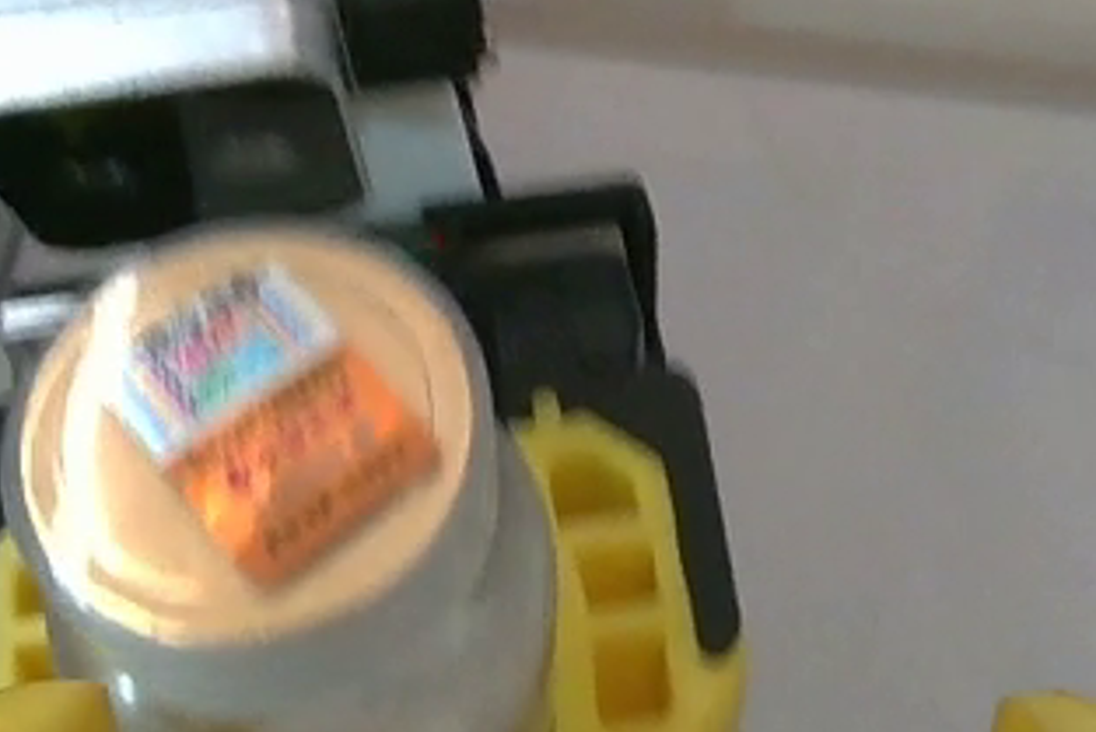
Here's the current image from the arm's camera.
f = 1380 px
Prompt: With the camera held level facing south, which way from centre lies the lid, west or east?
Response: East

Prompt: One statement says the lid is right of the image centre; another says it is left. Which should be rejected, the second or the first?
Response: The first

